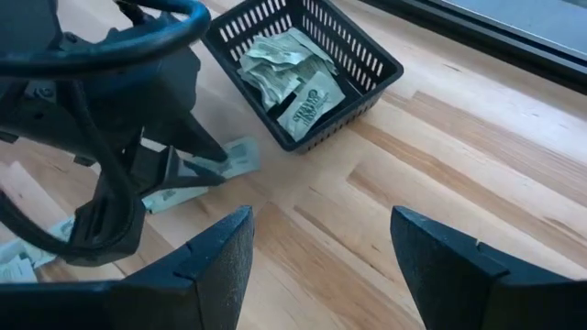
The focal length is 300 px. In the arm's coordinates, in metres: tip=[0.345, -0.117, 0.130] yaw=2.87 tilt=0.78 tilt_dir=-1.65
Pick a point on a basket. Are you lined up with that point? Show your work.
Basket: pixel (303, 55)
Spot straight below the gripper: (345, 256)
Gap right in the picture ≈ -0.028 m
Gap up in the picture ≈ 0.177 m
Picture right, in the arm's axes = (cos(yaw), sin(yaw)) = (cos(2.87), sin(2.87)) = (-0.963, 0.268)
Picture up, in the arm's axes = (-sin(yaw), cos(yaw)) = (-0.268, -0.963)
Move = gap right × picture right + gap up × picture up = -0.028 × (-0.963, 0.268) + 0.177 × (-0.268, -0.963) = (-0.020, -0.178) m
Target = tip + move = (0.345, -0.117) + (-0.020, -0.178) = (0.325, -0.295) m
Length of the move = √((-0.020)² + (-0.178)²) = 0.179 m
Lined up (within 0.02 m)? 0.179 ≥ 0.02, so no
